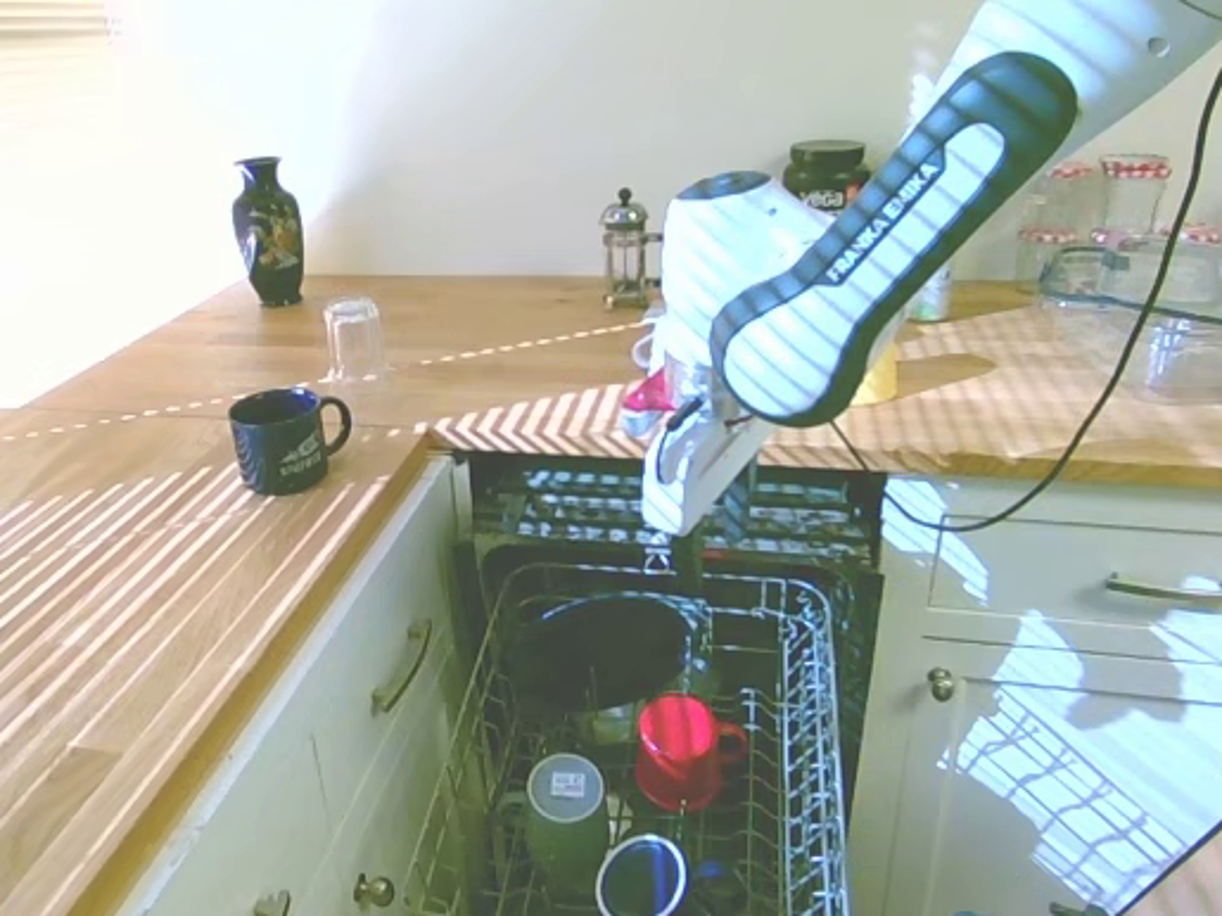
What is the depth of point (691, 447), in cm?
70.9
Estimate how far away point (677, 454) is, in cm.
70.6
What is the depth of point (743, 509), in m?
0.85
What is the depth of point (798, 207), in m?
0.66
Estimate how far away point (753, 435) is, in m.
0.80
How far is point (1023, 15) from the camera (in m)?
0.48
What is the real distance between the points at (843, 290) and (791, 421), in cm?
9.3
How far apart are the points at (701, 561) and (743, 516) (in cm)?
9.0
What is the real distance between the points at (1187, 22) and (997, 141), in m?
0.10
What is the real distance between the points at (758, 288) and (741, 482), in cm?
30.4
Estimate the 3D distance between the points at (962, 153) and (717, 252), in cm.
19.5
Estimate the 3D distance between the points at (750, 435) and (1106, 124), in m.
0.36
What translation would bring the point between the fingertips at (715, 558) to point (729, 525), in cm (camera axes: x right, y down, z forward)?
2.0, -2.6, 2.6
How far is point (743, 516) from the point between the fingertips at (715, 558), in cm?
4.8
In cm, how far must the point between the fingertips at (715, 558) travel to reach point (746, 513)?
5.0
